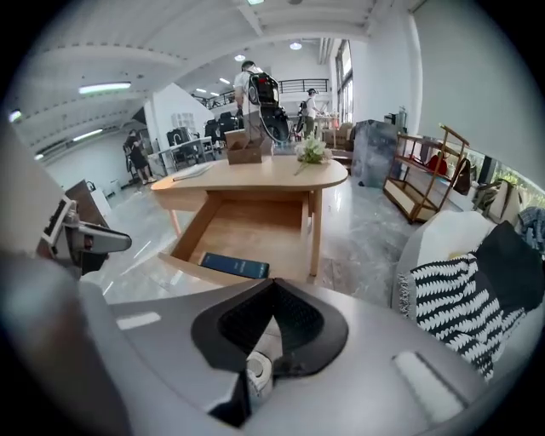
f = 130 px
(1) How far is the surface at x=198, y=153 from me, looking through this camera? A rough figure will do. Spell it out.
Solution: Two hundred eighty-six centimetres
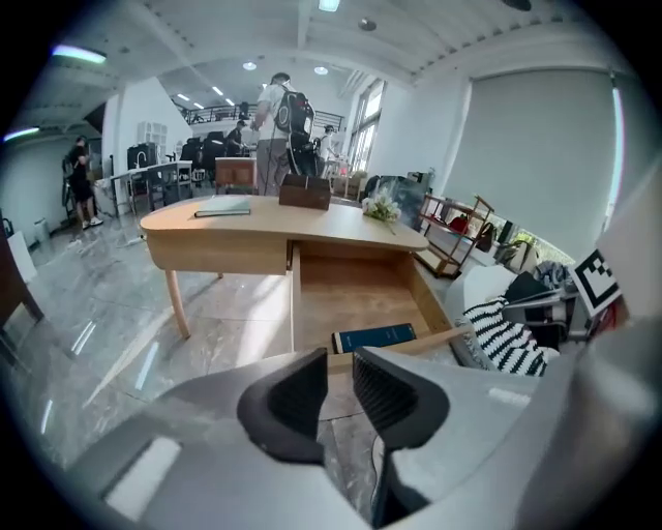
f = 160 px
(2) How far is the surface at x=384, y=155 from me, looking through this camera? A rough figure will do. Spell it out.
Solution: Two hundred sixty-five centimetres
